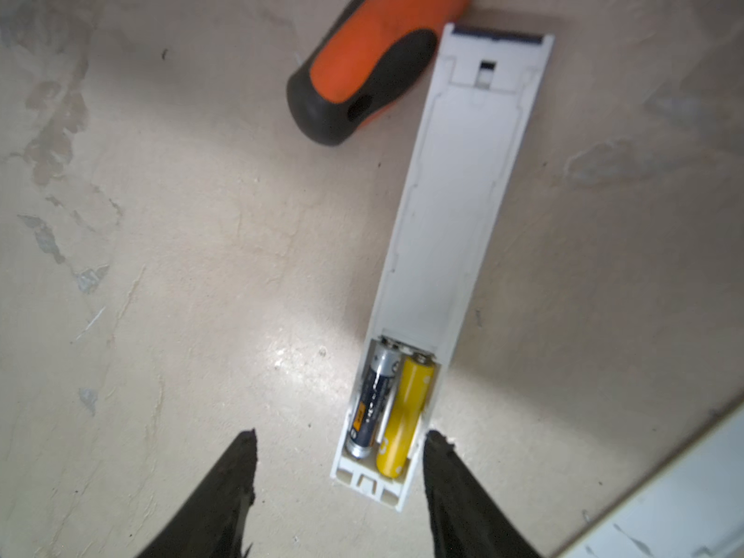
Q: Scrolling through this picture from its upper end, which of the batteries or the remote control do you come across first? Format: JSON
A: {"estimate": "the remote control"}
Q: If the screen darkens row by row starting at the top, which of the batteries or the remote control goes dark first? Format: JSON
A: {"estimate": "the remote control"}
